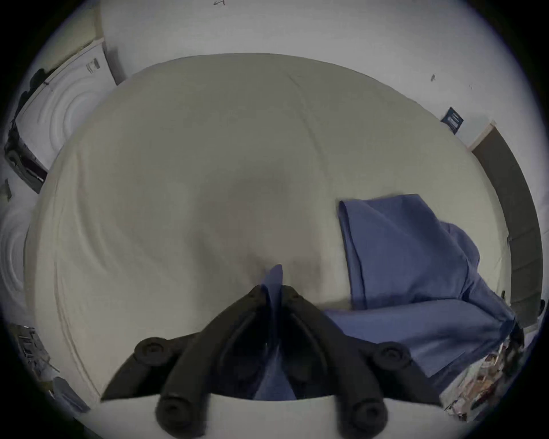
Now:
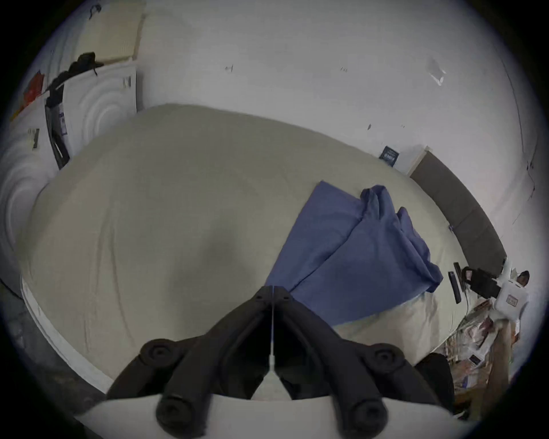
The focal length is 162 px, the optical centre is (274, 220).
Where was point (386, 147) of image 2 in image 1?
[450, 109]
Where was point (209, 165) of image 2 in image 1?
[151, 161]
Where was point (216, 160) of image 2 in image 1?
[168, 144]
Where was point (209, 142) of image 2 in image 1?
[173, 106]
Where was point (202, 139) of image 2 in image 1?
[166, 104]
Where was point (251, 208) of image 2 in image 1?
[209, 283]
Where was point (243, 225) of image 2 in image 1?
[191, 328]
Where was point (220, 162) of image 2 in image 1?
[172, 147]
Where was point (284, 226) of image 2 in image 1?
hidden
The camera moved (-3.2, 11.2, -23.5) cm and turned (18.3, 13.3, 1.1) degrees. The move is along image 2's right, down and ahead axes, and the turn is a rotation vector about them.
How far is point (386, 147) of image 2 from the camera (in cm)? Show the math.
In image 1: (450, 109)
Lens distortion: too large to triangulate
Estimated depth ≈ 99.4 cm
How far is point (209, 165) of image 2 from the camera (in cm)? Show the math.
In image 1: (151, 161)
Lens distortion: too large to triangulate
Estimated depth ≈ 37.4 cm
